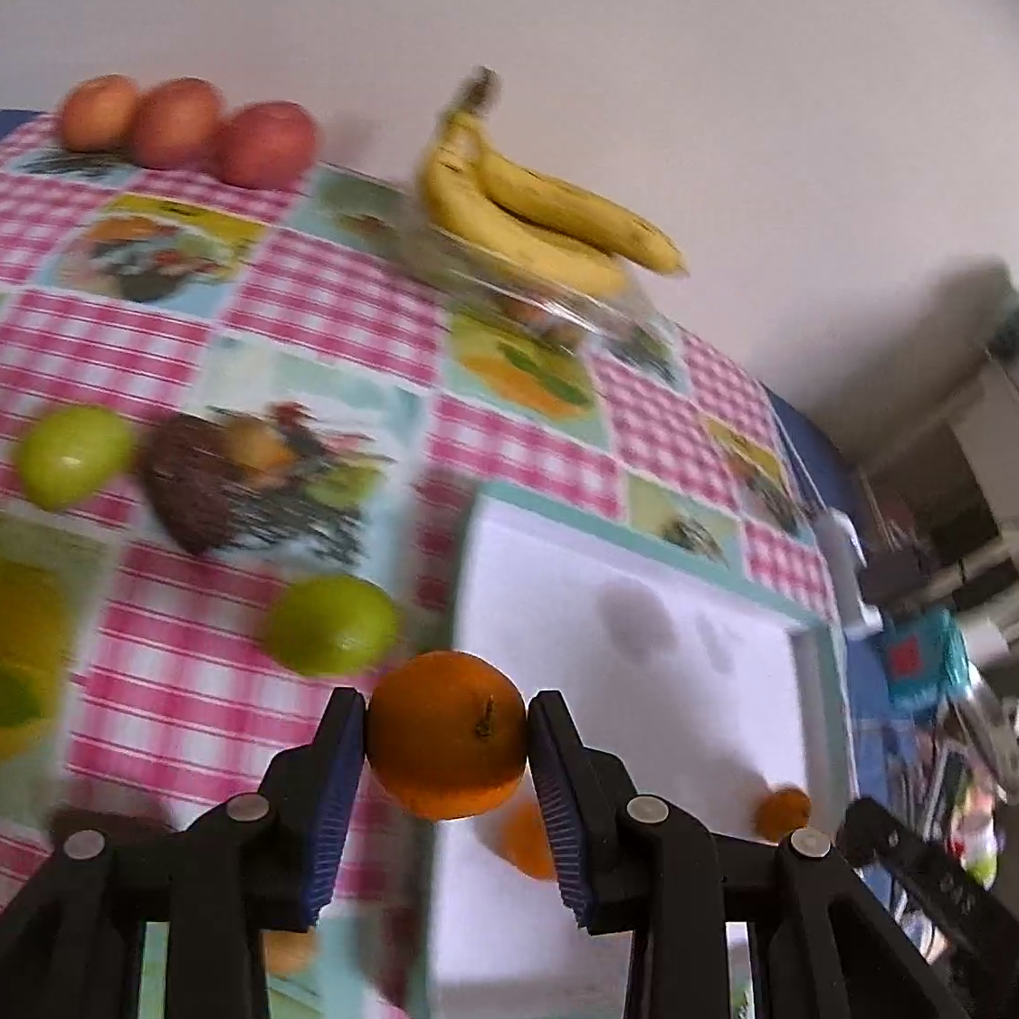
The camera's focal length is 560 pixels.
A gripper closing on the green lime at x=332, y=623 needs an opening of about 5.0cm.
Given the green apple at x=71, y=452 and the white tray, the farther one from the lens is the white tray.
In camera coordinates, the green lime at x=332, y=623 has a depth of 18.7cm.
